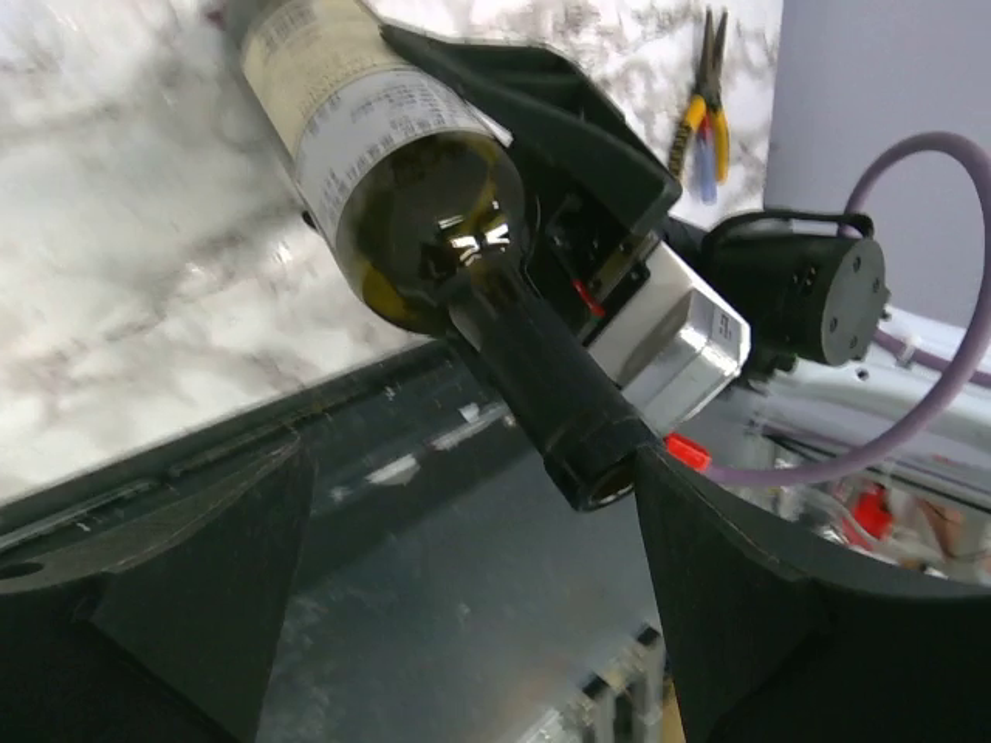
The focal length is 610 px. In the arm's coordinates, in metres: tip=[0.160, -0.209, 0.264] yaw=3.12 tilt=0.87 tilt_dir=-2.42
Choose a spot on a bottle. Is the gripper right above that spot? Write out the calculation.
Bottle: at (411, 189)
Spot straight below the gripper: (182, 301)
Offset right in the image ≈ 0.027 m
Offset up in the image ≈ 0.062 m
Image right, in the arm's axes = (cos(yaw), sin(yaw)) = (cos(3.12), sin(3.12)) = (-1.000, 0.022)
Image up, in the arm's axes = (-sin(yaw), cos(yaw)) = (-0.022, -1.000)
Move = offset right · image right + offset up · image up = 0.027 · (-1.000, 0.022) + 0.062 · (-0.022, -1.000) = (-0.028, -0.061) m
Target = tip + move = (0.160, -0.209) + (-0.028, -0.061) = (0.132, -0.270) m
Distance to move = √((-0.028)² + (-0.061)²) = 0.067 m
Lined up (within 0.02 m)? 0.067 ≥ 0.02, so no
